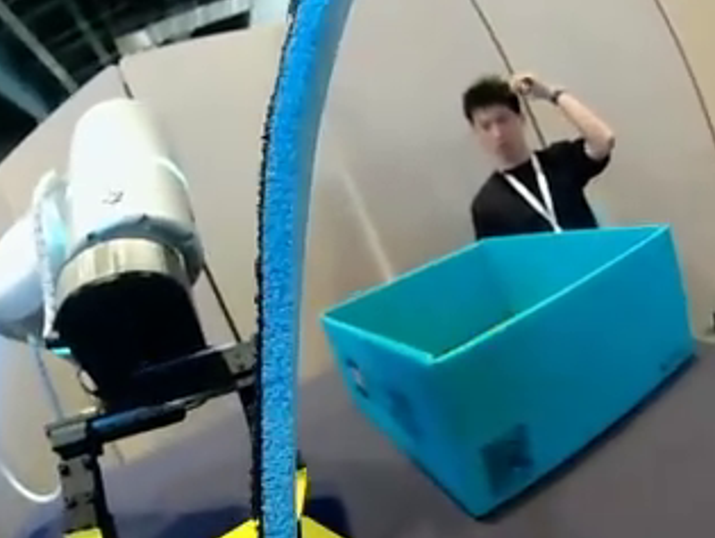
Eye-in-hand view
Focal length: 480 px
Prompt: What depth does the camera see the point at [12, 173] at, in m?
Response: That's 1.578 metres.

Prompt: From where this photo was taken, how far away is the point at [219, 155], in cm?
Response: Depth: 162.2 centimetres.

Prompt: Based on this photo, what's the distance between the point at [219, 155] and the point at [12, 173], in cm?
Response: Straight line: 91.1 centimetres.

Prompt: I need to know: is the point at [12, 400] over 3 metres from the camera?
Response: no

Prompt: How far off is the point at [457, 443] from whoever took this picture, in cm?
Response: It's about 33.3 centimetres away.

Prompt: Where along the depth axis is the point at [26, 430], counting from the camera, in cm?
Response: The point at [26, 430] sits about 162.1 centimetres away.

